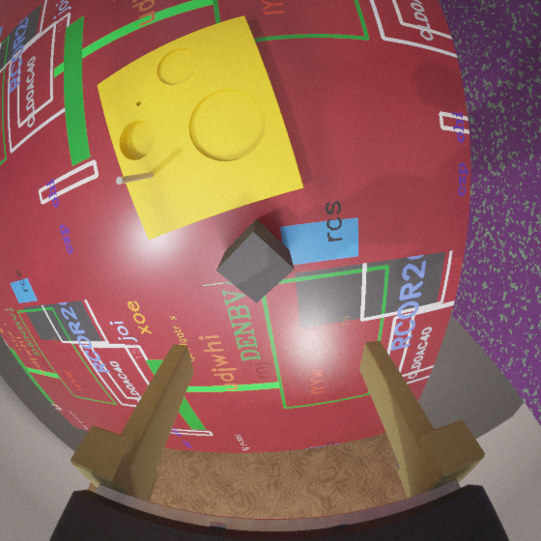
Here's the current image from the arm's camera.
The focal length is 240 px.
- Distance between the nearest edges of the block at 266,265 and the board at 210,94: 14 millimeters
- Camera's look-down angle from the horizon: 65 degrees
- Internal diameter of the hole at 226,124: 52 millimeters
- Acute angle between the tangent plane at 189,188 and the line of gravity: 90 degrees
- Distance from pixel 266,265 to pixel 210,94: 123 millimeters
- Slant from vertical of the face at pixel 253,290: 90 degrees
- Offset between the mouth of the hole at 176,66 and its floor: 3 millimeters
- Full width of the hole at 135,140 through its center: 30 millimeters
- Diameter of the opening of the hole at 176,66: 30 millimeters
